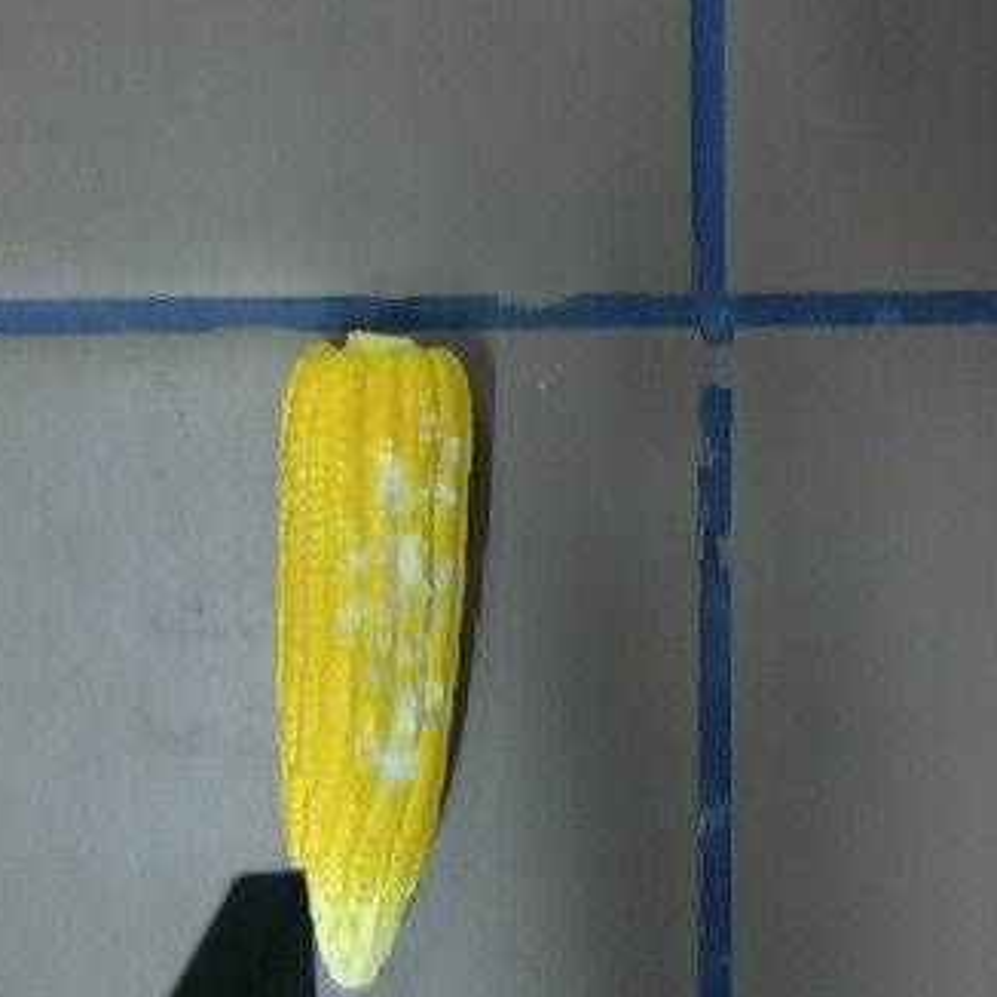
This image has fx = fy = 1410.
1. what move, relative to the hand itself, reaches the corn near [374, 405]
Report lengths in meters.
0.078 m left, 0.032 m up, 0.216 m forward
